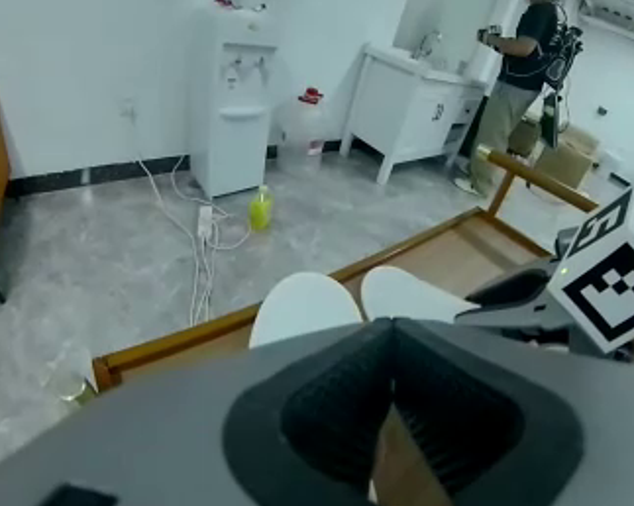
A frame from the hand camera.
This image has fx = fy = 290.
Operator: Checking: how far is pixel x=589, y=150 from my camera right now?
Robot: 2.327 metres
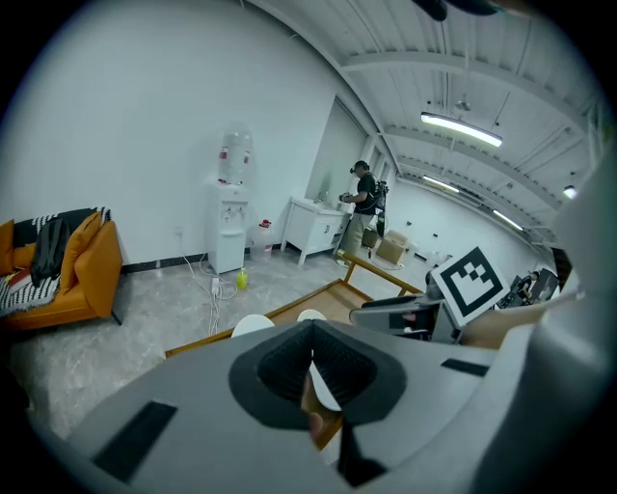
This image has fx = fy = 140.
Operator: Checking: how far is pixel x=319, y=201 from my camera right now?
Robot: 2.177 metres
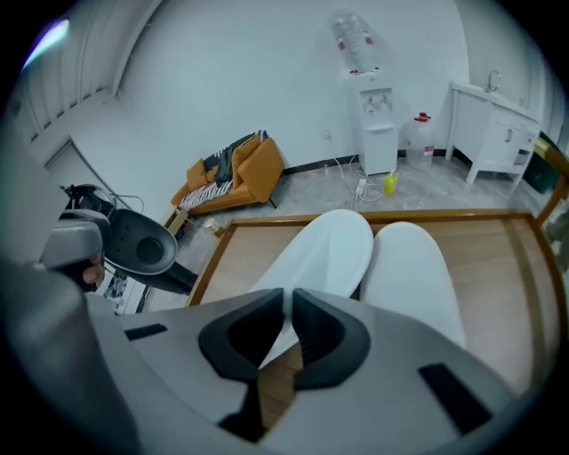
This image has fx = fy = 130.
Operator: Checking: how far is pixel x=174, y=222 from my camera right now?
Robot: 1.512 metres
